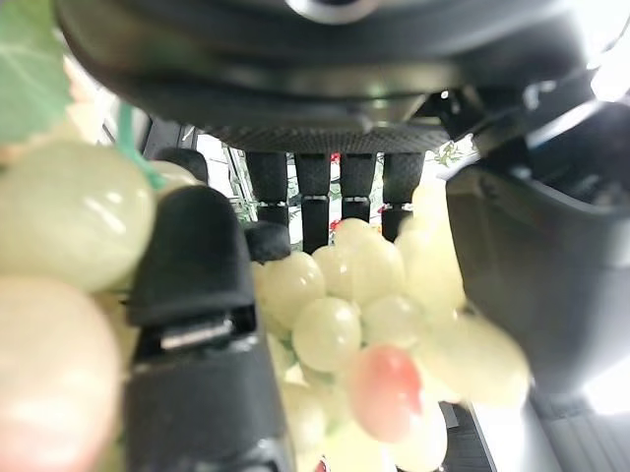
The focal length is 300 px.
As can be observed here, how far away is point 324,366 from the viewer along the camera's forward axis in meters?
0.082

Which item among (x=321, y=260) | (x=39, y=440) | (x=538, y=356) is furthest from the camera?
(x=321, y=260)

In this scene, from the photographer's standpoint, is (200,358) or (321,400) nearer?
(200,358)

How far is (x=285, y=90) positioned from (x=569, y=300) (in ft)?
0.223

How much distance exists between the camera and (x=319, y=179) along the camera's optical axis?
129 millimetres

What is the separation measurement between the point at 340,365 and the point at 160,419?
0.149 ft

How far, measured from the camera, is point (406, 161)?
10.8cm

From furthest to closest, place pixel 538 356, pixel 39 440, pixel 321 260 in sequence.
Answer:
1. pixel 321 260
2. pixel 538 356
3. pixel 39 440

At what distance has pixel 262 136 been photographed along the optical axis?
0.240 ft

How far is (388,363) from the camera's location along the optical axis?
3.25 inches

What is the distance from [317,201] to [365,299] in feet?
0.204

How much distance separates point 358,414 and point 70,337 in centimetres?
7.0

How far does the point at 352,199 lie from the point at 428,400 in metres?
0.086

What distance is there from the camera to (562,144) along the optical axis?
5.4cm

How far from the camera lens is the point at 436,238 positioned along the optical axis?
0.313 feet

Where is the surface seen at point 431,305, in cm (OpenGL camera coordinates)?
(2.9, -1.7, -8.7)

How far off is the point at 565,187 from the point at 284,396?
0.078 meters

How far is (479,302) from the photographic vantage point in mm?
77

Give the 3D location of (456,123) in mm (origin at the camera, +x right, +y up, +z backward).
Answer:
(25, 24, -60)

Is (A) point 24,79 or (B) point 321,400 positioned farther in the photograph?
(B) point 321,400

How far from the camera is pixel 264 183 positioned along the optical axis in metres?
0.118

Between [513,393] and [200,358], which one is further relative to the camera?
[513,393]

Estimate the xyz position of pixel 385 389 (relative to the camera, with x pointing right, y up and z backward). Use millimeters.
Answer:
(15, -40, -83)
